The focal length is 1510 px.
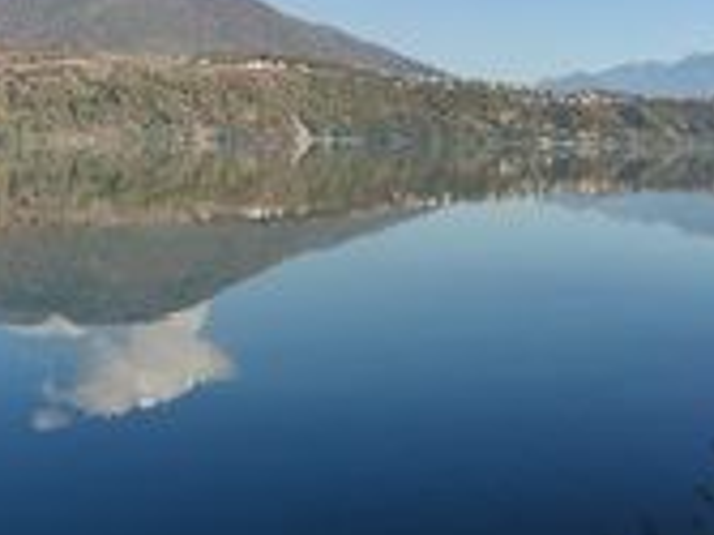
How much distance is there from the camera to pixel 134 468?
23.2m

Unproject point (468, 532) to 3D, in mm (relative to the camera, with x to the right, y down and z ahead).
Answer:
(1332, 3378, 20058)

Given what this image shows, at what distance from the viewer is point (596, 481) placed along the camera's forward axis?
75.2 feet

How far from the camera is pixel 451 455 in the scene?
24.4m

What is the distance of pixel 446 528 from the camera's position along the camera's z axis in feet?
66.5

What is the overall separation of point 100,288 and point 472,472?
28.1 meters

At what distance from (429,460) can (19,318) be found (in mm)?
20596

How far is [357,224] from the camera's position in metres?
78.5

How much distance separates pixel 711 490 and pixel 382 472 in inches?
182

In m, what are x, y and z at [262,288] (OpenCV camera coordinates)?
(-3.20, 0.68, 49.45)

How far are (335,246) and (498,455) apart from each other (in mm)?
41505

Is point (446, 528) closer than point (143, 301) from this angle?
Yes

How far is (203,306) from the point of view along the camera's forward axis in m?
44.8

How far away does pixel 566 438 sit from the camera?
1021 inches

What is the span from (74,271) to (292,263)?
8.59 m

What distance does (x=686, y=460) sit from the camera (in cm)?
2447

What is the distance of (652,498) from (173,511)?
6664 mm

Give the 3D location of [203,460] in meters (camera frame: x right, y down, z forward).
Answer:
(-2.49, 3.02, 23.90)

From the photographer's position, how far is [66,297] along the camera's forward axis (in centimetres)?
4717
